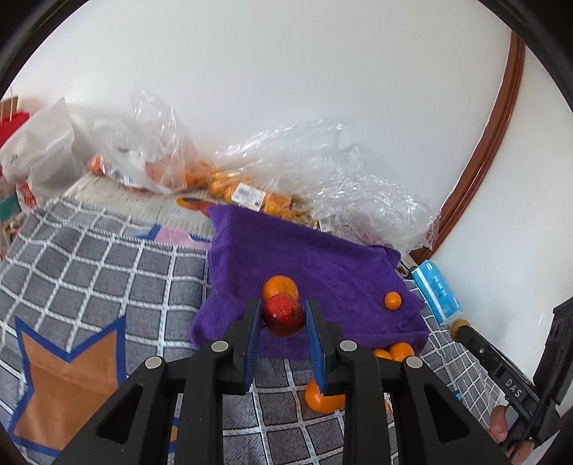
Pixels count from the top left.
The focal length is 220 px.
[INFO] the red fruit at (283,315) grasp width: 0.8 inches
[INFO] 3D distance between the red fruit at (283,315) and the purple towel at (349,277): 10.6 inches
